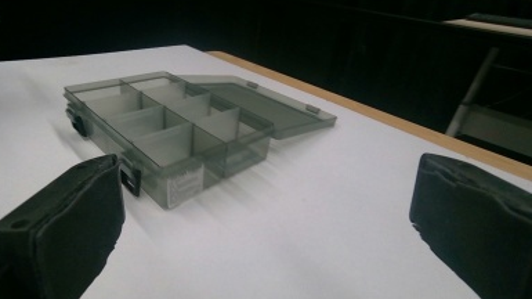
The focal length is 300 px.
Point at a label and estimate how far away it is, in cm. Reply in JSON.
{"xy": [187, 183], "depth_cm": 23.7}
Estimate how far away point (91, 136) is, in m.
0.309
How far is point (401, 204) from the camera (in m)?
0.273
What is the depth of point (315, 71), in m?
1.585
